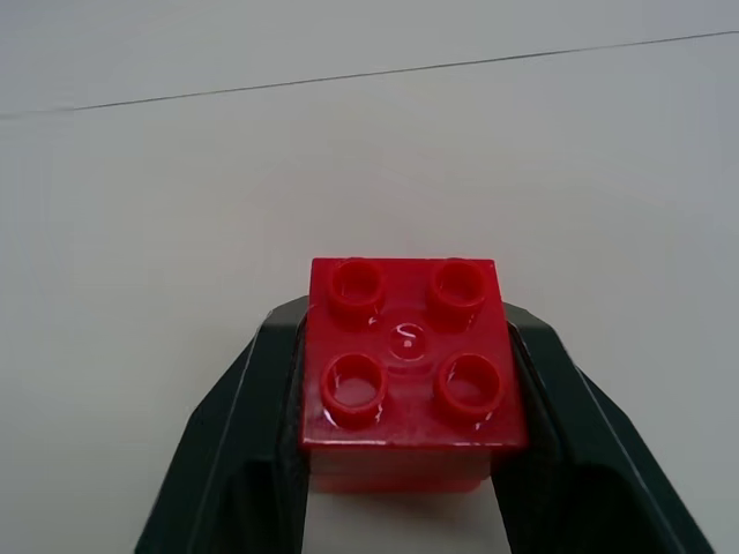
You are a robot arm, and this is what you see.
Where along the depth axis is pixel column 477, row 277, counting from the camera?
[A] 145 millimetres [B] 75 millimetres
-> B
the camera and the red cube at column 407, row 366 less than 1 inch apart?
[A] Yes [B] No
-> B
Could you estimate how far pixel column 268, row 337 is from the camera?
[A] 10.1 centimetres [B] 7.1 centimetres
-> B
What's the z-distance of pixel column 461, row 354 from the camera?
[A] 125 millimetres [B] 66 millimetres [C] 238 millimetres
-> B
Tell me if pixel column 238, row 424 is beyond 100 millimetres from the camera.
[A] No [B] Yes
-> A
